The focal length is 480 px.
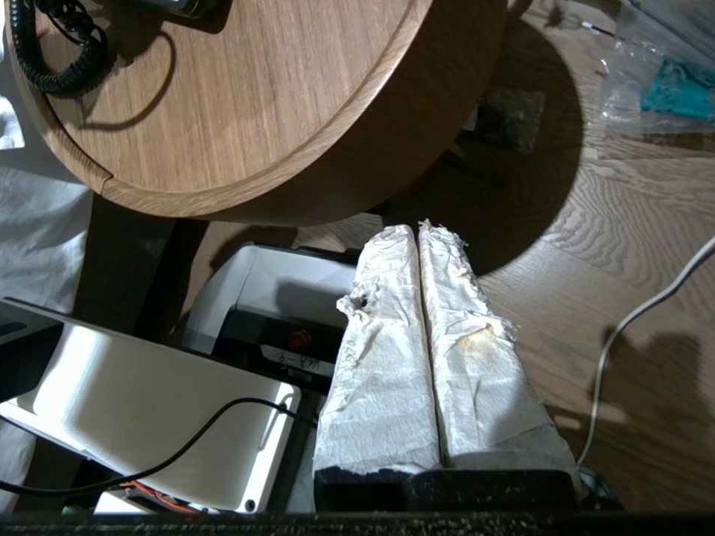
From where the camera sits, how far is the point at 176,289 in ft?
3.54

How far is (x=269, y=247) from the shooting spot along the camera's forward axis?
0.72 meters

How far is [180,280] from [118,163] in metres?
0.74

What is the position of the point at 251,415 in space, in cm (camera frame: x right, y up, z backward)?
(-9.9, -13.8, -45.4)

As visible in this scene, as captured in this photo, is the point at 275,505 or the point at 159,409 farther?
the point at 275,505

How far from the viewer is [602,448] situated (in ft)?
2.54

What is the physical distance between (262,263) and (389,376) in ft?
2.16

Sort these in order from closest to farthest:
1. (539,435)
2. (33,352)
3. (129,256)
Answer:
(539,435), (33,352), (129,256)

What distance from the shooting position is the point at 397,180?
0.40m

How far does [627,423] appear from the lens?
753 mm

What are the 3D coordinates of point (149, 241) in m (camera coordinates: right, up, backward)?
(-0.417, 0.054, -0.977)

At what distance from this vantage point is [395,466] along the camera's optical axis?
2.57 inches

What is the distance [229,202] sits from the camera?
322 millimetres

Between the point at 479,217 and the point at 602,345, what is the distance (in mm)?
290

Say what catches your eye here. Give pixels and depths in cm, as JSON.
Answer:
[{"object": "round table", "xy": [252, 111], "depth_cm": 31.9}]

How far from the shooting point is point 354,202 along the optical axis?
0.38 metres

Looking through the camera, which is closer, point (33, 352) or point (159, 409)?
point (33, 352)

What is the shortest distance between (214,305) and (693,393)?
29.37 inches
